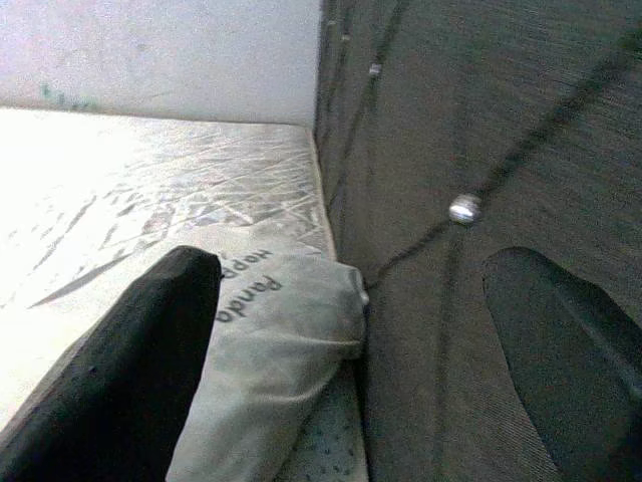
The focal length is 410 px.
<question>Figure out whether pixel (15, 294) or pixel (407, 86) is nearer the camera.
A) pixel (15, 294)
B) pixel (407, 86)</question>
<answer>B</answer>
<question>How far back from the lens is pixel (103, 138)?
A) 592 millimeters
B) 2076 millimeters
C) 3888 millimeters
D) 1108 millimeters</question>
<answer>D</answer>
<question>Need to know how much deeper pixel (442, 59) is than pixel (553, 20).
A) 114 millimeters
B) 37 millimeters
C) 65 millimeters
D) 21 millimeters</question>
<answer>A</answer>
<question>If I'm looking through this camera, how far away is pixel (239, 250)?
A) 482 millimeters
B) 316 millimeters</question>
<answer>A</answer>
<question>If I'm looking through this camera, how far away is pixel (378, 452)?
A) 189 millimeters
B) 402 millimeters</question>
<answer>B</answer>
